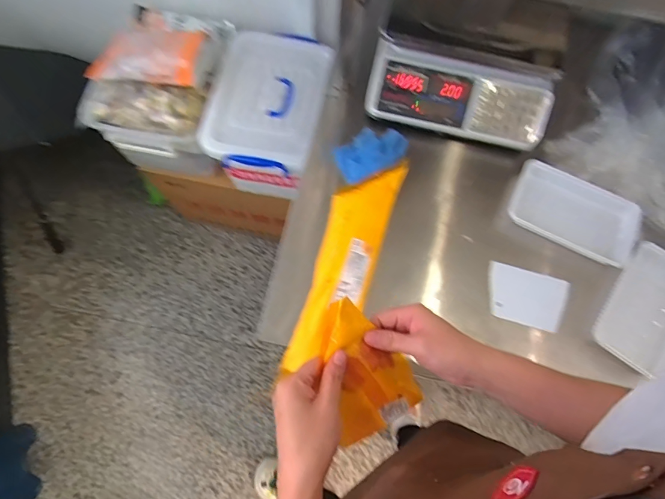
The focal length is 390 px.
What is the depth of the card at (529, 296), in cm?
64.8
